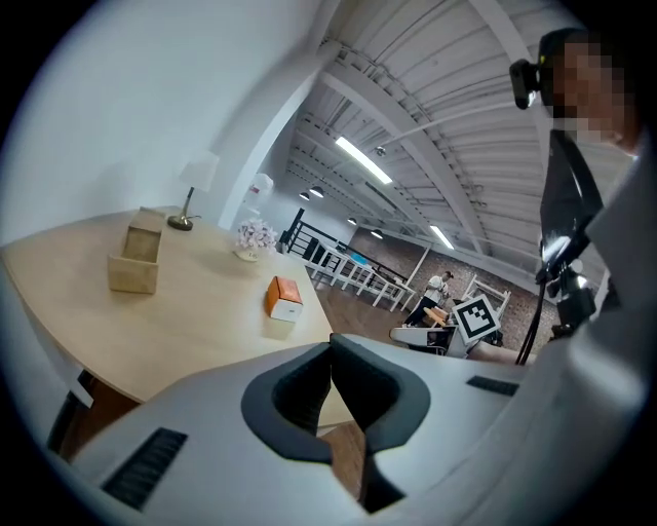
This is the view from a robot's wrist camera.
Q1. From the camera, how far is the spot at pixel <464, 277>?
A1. 3.66m.

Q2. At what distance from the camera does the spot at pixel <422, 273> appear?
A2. 4.56m.

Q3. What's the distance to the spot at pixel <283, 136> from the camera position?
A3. 2.59m.

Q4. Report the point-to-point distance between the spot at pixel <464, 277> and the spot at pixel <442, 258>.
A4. 0.90m.

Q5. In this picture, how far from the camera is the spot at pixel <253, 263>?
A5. 0.71m.

